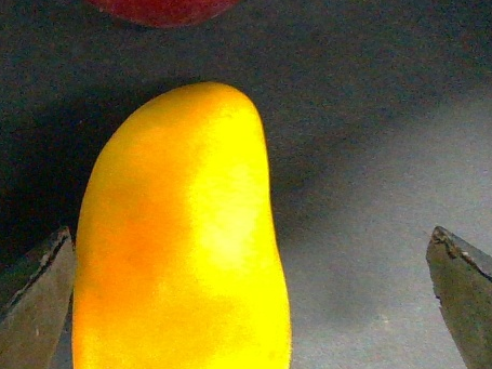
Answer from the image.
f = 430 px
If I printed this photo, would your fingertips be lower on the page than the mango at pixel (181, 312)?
No.
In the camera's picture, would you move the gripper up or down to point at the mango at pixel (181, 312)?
Down.
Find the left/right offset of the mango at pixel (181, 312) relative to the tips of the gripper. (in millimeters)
14 millimeters to the left.
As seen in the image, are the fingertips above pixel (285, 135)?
No.
